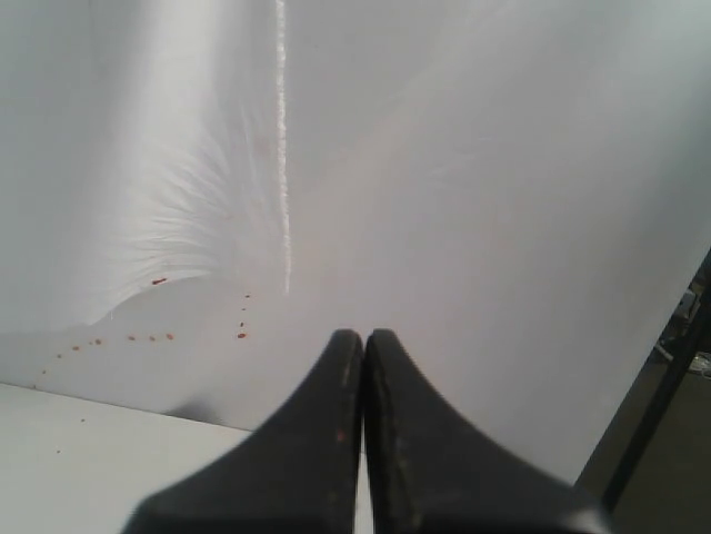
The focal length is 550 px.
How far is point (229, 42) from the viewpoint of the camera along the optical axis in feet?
1.620

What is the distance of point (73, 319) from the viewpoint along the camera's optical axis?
0.552 meters

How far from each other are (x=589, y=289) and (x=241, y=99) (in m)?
0.410

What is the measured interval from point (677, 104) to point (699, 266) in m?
0.173

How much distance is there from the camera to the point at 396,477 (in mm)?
64

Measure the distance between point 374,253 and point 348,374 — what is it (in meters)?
0.506

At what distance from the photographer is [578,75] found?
1.669 ft

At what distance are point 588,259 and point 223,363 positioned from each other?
0.437 meters

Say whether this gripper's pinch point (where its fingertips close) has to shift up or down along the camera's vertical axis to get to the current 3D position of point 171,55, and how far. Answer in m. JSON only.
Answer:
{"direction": "up", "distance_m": 0.197}

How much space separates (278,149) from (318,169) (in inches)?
1.77

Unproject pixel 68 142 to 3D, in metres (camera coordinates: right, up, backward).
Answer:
(-0.248, 0.087, -0.479)

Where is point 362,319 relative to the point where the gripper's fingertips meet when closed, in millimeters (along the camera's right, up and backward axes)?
(8, -55, -517)

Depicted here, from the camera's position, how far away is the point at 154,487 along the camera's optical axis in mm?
610

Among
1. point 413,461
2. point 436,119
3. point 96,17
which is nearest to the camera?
point 413,461

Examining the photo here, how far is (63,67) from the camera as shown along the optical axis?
0.456m

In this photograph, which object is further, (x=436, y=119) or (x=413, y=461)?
(x=436, y=119)

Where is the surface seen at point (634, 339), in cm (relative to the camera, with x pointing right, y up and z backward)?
(30.7, -10.5, -60.5)

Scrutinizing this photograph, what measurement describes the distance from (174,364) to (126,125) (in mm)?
315

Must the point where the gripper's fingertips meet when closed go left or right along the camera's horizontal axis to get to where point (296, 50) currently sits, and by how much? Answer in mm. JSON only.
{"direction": "left", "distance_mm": 56}

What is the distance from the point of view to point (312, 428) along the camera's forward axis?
76mm

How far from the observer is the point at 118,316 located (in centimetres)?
64.2

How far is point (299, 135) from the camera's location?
545 mm

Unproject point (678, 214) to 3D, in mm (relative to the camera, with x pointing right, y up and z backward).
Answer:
(319, 29, -546)

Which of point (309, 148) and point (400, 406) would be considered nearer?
point (400, 406)

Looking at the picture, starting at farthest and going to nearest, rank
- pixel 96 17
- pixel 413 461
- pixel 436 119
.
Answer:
pixel 436 119 → pixel 96 17 → pixel 413 461

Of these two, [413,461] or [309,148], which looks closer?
[413,461]

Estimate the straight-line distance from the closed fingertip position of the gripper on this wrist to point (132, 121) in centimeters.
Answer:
44.1
